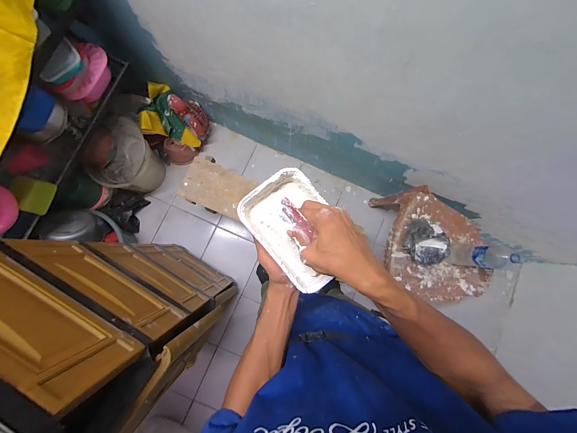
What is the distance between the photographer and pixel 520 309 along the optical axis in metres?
1.42

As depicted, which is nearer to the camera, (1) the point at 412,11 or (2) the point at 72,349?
(2) the point at 72,349

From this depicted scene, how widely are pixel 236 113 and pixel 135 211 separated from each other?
0.75 meters

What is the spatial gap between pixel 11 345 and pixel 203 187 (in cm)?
71.0

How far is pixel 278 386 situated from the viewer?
1.177 feet

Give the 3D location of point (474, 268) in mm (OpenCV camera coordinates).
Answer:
(818, 228, 1080)

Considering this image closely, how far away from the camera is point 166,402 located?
1193 millimetres

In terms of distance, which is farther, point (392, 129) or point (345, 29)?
point (392, 129)

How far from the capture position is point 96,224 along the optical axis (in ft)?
3.58

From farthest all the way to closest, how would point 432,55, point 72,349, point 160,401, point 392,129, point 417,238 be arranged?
point 160,401 > point 417,238 > point 392,129 > point 432,55 > point 72,349

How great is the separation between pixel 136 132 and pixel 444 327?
1.26 m

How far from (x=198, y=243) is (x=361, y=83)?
44.90 inches

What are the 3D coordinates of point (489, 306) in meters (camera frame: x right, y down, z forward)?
(1.202, 0.534, 1.468)

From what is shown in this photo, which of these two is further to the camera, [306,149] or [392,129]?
[306,149]

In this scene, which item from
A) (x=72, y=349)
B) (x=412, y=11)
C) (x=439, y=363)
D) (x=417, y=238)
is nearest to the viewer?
(x=439, y=363)

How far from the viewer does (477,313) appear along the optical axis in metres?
1.46

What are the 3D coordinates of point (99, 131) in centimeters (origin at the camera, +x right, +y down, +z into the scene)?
(-77.4, -34.8, 101.0)

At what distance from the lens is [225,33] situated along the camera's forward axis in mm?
744

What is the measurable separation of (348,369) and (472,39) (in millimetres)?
654

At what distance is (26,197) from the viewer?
0.83 metres

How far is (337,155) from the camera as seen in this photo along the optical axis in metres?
1.21

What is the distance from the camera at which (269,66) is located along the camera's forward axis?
0.81m

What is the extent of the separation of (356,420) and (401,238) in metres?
0.86
